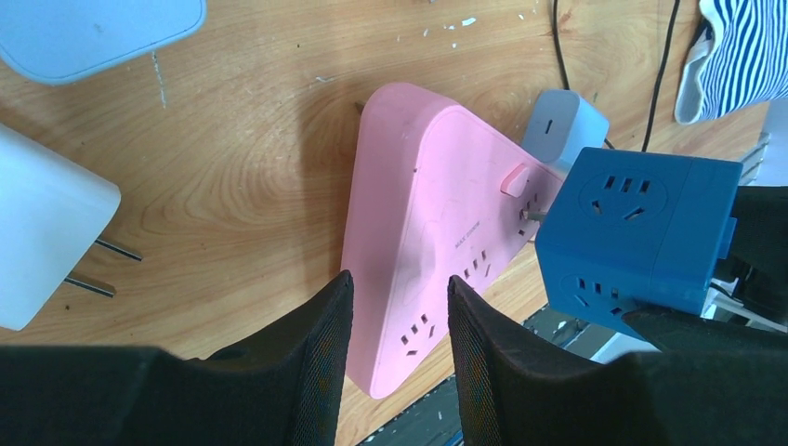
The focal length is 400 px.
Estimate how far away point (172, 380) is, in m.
0.04
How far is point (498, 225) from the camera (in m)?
0.18
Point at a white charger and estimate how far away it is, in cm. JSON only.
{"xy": [567, 127], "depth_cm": 21.4}
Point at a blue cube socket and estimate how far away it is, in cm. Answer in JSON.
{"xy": [636, 234], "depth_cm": 14.5}
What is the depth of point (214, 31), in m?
0.12
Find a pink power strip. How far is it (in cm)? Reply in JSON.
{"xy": [447, 180], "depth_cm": 13.8}
